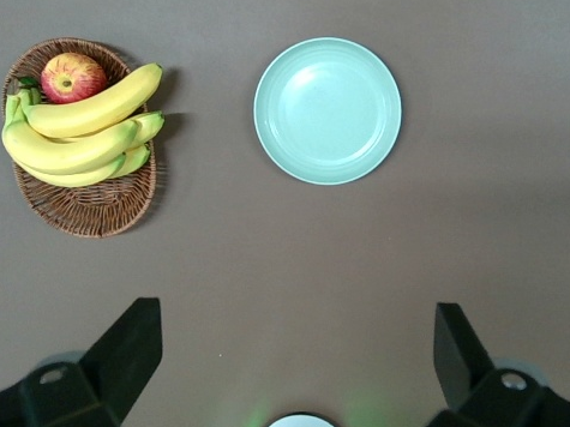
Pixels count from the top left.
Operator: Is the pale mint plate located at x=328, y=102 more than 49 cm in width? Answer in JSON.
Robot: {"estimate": false}
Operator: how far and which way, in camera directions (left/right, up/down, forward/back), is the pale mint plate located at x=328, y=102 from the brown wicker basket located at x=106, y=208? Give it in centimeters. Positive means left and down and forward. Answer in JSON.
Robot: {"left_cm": -32.7, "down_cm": -15.1, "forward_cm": -3.7}
